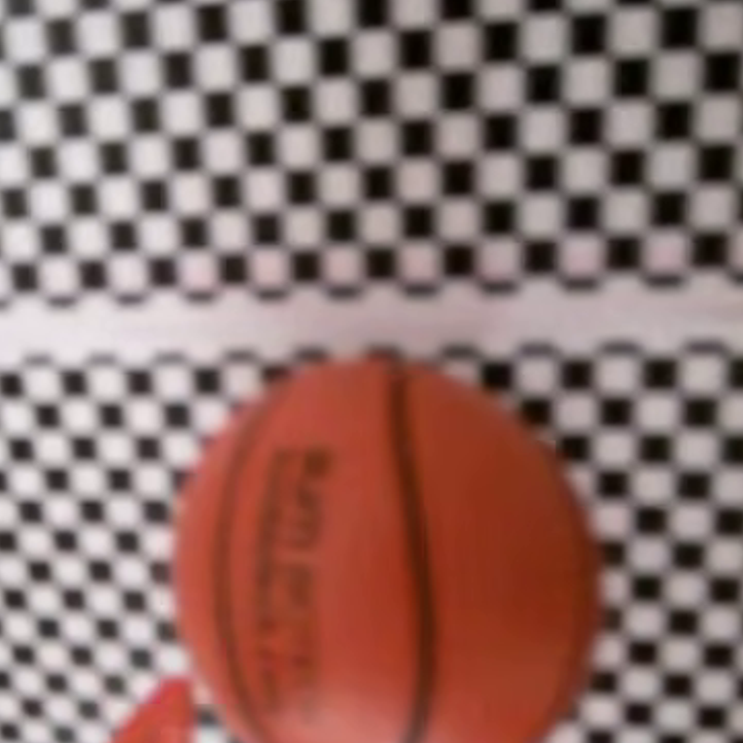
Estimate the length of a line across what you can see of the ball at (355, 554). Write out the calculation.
True size ~ 5.1 cm
Edges: (229, 428), (542, 740)
Size in the image = sqrt((542 - 229)**2 + (740 - 428)**2) = 442 px
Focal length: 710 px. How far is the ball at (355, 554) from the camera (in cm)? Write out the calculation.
Distance = focal length * true size / size in the image = 710 * 5.1 / 442 = 8.2 cm
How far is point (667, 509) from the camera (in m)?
0.127
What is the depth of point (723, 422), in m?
0.122
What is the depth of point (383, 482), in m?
0.081
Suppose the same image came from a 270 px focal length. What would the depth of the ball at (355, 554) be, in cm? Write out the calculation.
Distance = focal length * true size / size in the image = 270 * 5.1 / 442 = 3.1 cm
